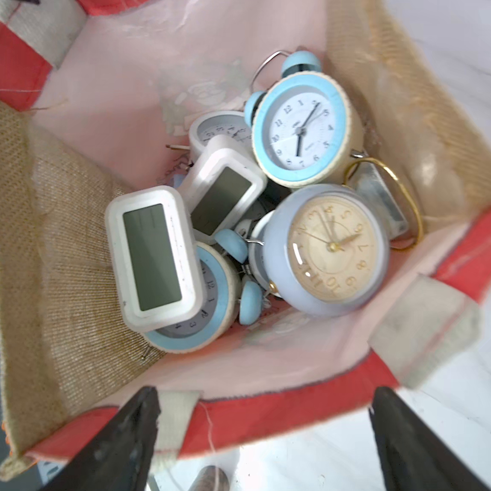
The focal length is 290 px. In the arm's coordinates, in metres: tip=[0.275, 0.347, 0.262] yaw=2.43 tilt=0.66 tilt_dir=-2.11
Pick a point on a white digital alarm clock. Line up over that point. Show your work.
White digital alarm clock: pixel (160, 283)
Spot straight below the gripper: (292, 330)
Error right in the image ~ -0.083 m
Error up in the image ~ 0.041 m
Image right, in the arm's axes = (cos(yaw), sin(yaw)) = (cos(2.43), sin(2.43)) = (-0.757, 0.653)
Image up, in the arm's axes = (-sin(yaw), cos(yaw)) = (-0.653, -0.757)
Move = error right * image right + error up * image up = -0.083 * (-0.757, 0.653) + 0.041 * (-0.653, -0.757) = (0.036, -0.085) m
Target = tip + move = (0.275, 0.347) + (0.036, -0.085) = (0.311, 0.262) m
Length of the move = sqrt(0.036**2 + (-0.085)**2) = 0.092 m
Lined up already (within 0.02 m)? 0.092 >= 0.02, so no
